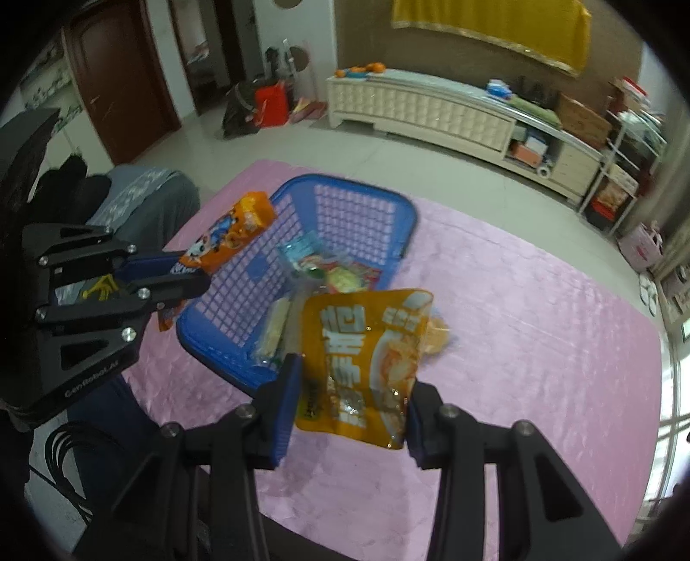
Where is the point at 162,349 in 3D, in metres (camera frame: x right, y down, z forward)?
(-0.281, 0.086, 0.327)

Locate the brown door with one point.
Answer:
[123,82]

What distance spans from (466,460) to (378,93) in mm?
1645

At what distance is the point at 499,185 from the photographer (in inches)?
45.36

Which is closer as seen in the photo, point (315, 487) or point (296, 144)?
point (315, 487)

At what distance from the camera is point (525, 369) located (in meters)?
0.294

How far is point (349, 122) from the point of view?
154.3 cm

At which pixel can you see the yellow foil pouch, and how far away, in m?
[367, 354], 0.092 m

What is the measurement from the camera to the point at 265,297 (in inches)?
13.57

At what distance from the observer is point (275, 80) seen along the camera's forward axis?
137.1 cm

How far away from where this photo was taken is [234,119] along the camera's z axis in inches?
57.23

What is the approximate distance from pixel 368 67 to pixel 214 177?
113.8cm

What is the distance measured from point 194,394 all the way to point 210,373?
38 millimetres

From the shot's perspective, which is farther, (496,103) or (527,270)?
(496,103)

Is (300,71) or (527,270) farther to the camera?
(300,71)

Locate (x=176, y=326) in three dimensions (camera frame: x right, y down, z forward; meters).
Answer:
(-0.161, 0.031, 0.213)

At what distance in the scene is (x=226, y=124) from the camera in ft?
4.829

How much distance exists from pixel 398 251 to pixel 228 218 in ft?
0.540

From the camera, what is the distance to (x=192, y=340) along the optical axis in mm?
208
